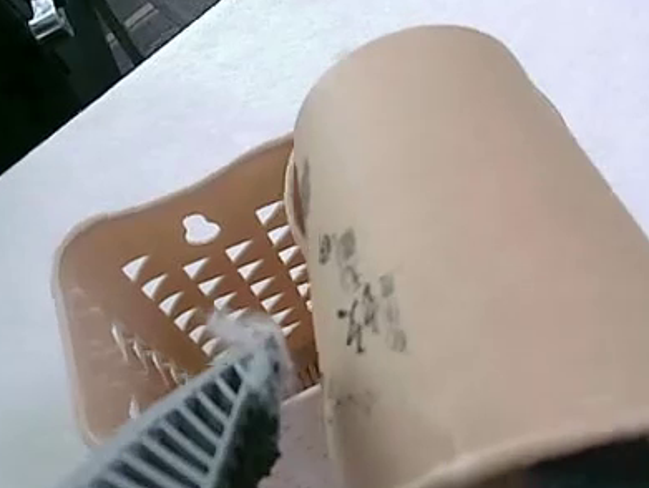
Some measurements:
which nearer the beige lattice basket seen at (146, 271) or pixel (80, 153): beige lattice basket seen at (146, 271)
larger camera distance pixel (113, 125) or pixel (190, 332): pixel (113, 125)
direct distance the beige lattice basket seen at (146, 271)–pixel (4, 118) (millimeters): 504
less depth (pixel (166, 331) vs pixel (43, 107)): pixel (166, 331)
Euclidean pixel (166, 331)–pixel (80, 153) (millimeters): 157
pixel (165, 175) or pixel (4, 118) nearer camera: pixel (165, 175)
